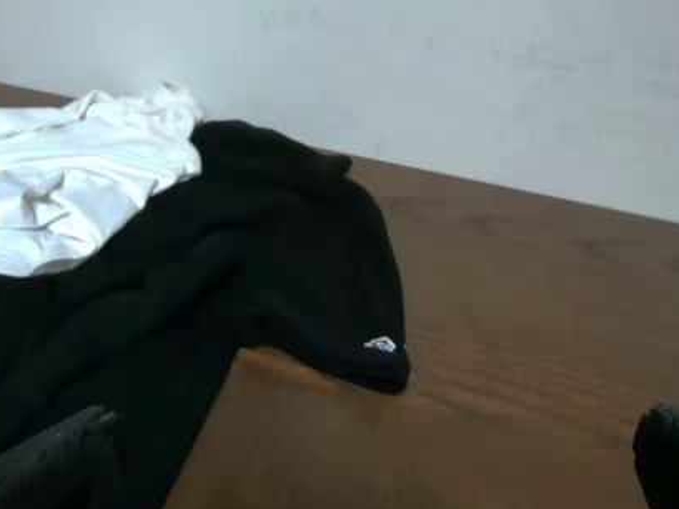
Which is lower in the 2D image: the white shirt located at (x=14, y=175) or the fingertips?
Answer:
The fingertips.
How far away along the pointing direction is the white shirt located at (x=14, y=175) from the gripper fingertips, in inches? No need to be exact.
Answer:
11
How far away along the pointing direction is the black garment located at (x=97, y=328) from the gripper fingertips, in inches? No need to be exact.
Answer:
7
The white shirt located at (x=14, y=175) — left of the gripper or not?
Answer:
Yes.
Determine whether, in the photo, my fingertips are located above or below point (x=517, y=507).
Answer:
Above.
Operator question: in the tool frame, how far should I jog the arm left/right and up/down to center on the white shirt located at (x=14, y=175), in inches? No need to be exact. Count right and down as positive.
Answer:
-10, 2
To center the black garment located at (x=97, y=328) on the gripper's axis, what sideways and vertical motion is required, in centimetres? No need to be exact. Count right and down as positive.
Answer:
-16, 10
